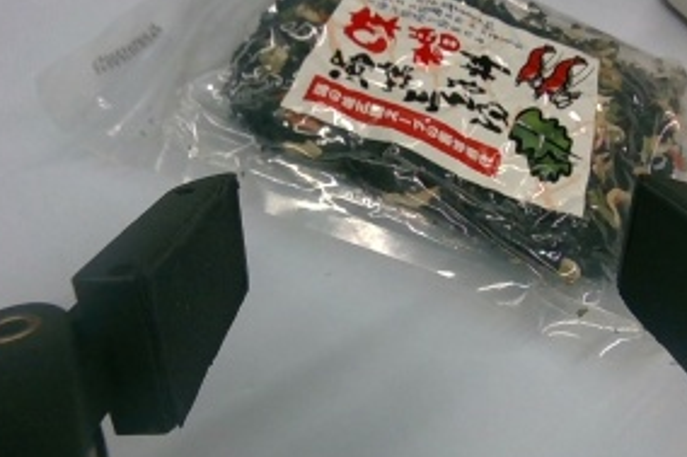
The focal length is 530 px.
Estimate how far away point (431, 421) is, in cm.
16.9
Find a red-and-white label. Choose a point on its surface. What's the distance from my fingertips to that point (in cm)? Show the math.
Where the fingertips would meet: at (422, 212), depth: about 10.8 cm
Red-and-white label: at (422, 73), depth: about 21.5 cm
Ahead = object depth - fingertip depth = 21.5 - 10.8 = 10.7 cm
Right of the fingertips: about 0.5 cm
Down from the fingertips: about -6.2 cm
Total distance = sqrt(ahead^2 + right^2 + down^2) = sqrt(10.7^2 + 0.5^2 + (-6.2)^2) = 12.4 cm
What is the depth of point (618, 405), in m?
0.189
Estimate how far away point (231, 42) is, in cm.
20.7
